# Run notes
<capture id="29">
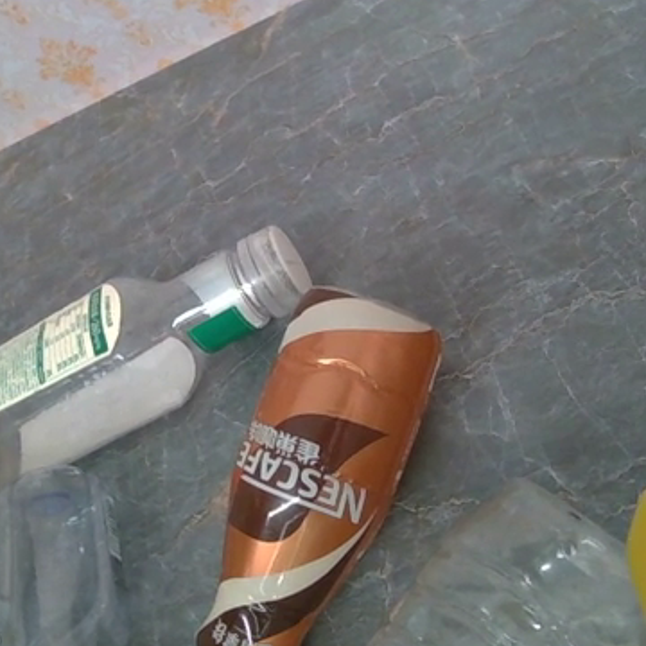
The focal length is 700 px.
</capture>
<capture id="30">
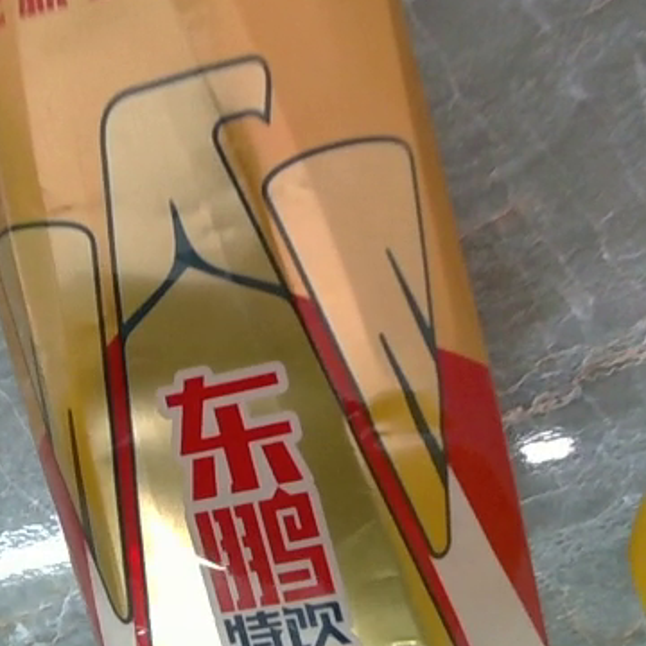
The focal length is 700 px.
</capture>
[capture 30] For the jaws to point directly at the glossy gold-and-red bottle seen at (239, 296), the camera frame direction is up.
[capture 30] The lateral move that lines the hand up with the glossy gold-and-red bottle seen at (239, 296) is 0.005 m left.
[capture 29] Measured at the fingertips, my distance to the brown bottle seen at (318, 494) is 0.147 m.
